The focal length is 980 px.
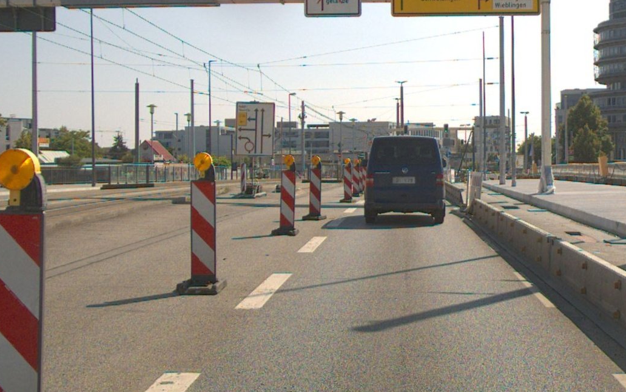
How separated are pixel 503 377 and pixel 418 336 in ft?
5.07

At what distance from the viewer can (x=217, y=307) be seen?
10.0m

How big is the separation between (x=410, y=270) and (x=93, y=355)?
6193mm

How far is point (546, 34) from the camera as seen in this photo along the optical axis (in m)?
37.3

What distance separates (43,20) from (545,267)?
31692mm

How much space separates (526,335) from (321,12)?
30.8m

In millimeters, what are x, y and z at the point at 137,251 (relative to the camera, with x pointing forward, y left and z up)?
(15927, 2737, -822)

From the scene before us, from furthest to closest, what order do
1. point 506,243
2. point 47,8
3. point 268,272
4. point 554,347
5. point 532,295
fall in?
point 47,8, point 506,243, point 268,272, point 532,295, point 554,347

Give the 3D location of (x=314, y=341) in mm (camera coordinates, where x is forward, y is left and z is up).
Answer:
(8143, -21, -1129)

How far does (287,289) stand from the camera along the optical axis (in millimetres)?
11274

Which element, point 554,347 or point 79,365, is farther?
point 554,347

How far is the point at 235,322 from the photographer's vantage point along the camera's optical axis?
9221 mm

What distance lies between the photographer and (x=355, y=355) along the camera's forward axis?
7539mm

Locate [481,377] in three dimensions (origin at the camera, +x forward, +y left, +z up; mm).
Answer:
(6744, -1160, -1191)

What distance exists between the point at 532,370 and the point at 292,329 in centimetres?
251

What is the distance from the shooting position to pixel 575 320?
9003mm

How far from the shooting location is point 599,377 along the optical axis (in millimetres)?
6668

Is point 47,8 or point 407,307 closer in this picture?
point 407,307

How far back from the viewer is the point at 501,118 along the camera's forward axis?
5820cm

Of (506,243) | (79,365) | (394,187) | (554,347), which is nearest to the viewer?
(79,365)

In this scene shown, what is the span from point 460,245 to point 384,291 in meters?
5.80

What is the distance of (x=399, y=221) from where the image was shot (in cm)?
2315

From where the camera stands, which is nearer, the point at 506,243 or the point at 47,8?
the point at 506,243
